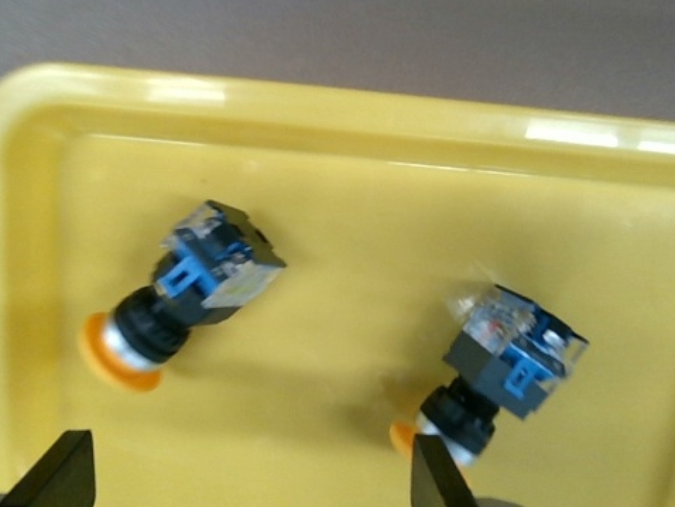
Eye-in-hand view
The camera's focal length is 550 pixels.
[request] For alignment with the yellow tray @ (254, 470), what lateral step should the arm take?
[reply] 0.7 cm left.
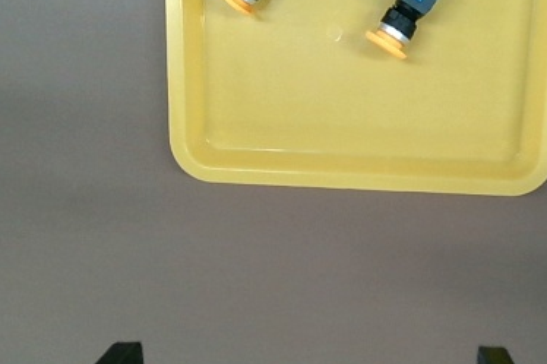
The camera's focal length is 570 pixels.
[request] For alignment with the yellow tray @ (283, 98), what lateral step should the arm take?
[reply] 4.9 cm left.
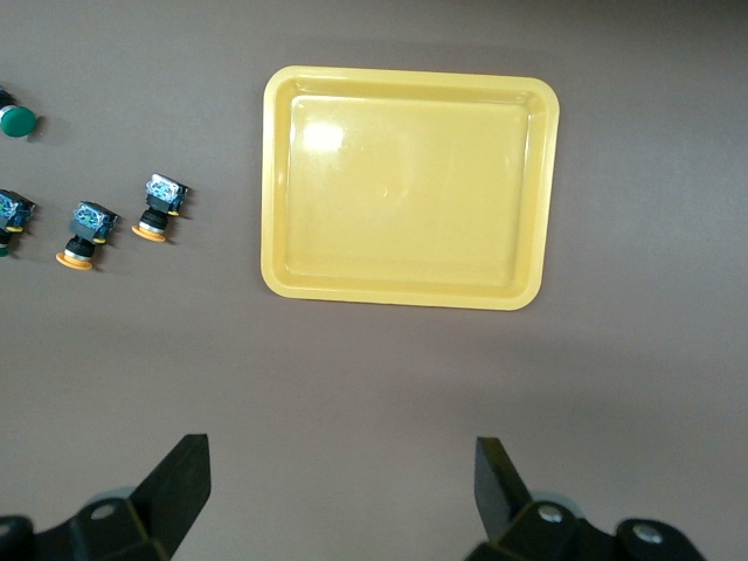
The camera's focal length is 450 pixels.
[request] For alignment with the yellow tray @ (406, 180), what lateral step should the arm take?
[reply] 5.0 cm right.
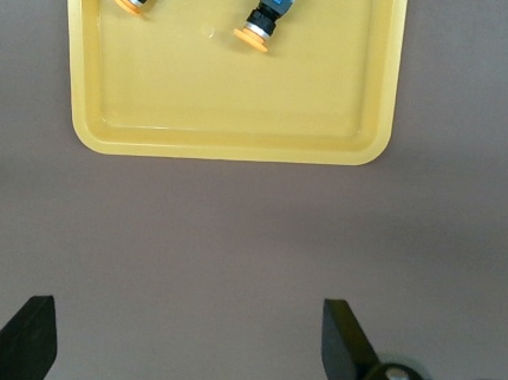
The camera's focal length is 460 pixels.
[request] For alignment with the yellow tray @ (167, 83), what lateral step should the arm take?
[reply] 4.8 cm left.
